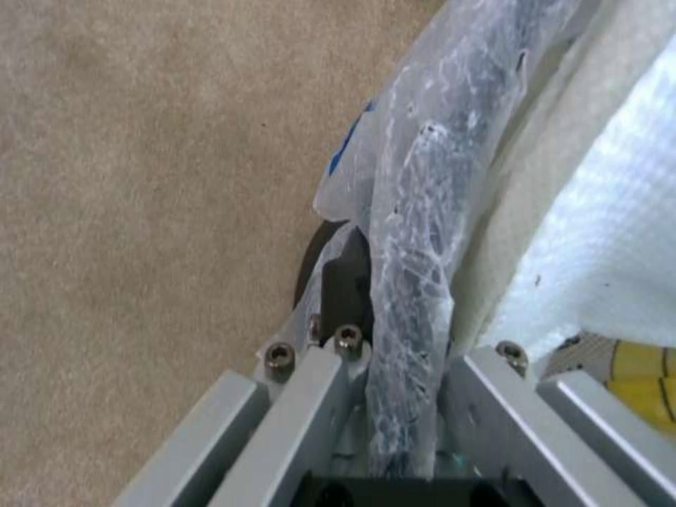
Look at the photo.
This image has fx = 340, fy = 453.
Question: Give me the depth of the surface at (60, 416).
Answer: 34.8 centimeters.

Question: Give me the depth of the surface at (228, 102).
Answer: 47.2 centimeters.

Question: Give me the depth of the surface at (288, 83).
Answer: 50.4 centimeters.

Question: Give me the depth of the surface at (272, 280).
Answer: 43.5 centimeters.

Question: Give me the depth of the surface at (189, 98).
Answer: 45.8 centimeters.

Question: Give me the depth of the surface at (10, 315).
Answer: 35.6 centimeters.

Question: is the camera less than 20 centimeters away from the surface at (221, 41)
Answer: No.

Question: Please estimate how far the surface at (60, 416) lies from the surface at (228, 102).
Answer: 33.7 centimeters.

